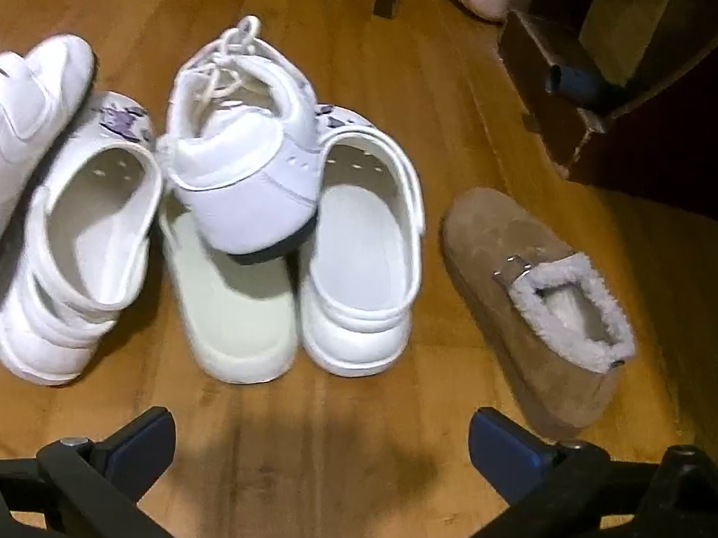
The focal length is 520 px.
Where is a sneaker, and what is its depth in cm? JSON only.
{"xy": [236, 150], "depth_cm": 26.7}
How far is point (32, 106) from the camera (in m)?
0.271
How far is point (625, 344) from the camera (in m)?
0.321
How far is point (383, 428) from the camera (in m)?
0.369
